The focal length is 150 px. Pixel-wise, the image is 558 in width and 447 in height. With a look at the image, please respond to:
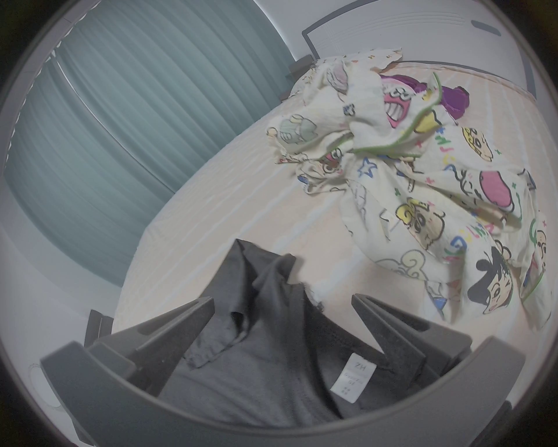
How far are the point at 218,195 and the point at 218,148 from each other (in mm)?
1072

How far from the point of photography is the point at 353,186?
13.3 centimetres

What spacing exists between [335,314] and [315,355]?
0.037m

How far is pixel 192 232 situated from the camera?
0.350 meters

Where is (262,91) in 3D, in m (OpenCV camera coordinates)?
(-0.144, -1.196, 1.082)

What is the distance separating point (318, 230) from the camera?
0.169 m

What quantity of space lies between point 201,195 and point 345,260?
51.6cm

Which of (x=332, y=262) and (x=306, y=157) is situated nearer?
(x=332, y=262)

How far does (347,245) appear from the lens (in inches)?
5.51

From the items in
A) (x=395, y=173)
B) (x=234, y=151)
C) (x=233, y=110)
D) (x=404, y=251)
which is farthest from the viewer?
(x=233, y=110)

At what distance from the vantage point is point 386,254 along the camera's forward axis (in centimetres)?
10.3

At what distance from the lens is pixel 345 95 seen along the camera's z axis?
0.107 metres

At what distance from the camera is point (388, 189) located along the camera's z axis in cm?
10.6

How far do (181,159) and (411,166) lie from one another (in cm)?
149.0

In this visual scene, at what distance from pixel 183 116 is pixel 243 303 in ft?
4.750

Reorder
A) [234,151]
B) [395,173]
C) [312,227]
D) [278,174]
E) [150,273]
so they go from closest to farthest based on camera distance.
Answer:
[395,173]
[312,227]
[278,174]
[150,273]
[234,151]

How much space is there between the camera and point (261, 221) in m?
0.230

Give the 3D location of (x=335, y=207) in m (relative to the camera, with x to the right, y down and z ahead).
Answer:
(0.068, -0.020, 0.175)

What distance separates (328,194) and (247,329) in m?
0.184

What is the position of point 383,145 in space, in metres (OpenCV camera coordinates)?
(0.087, -0.065, 0.101)

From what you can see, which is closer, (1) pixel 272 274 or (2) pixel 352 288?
(2) pixel 352 288

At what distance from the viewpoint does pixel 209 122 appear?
1.057 meters

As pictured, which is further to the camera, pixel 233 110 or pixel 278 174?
pixel 233 110
